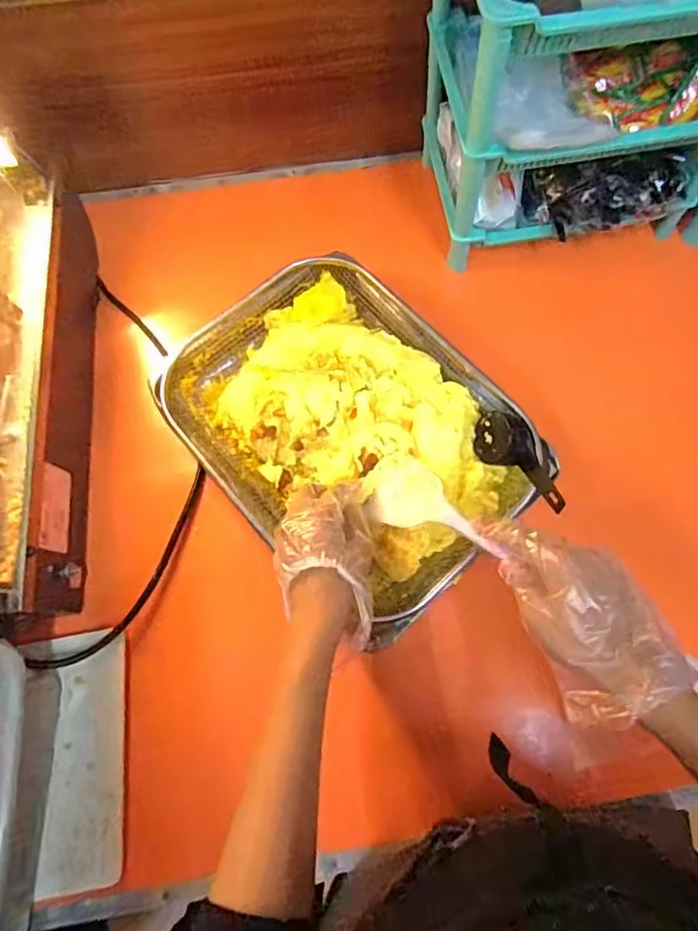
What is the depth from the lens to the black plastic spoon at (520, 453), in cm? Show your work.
Opposite edges: (473, 440), (566, 504)
Physical size across the view ≈ 11.0 cm
Size in the image = √((566 − 473)² + (504 − 440)²) = 113 px
Focal length ≈ 580 px
Depth = focal length × physical size / size in the image = 580 × 11.0 / 113 = 56.5 cm
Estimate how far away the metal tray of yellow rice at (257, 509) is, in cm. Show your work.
Opposite edges: (206, 323), (465, 570)
Physical size across the view ≈ 38.0 cm
Size in the image = √((465 − 206)² + (570 − 323)²) = 358 px
Depth = focal length × physical size / size in the image = 580 × 38.0 / 358 = 61.6 cm
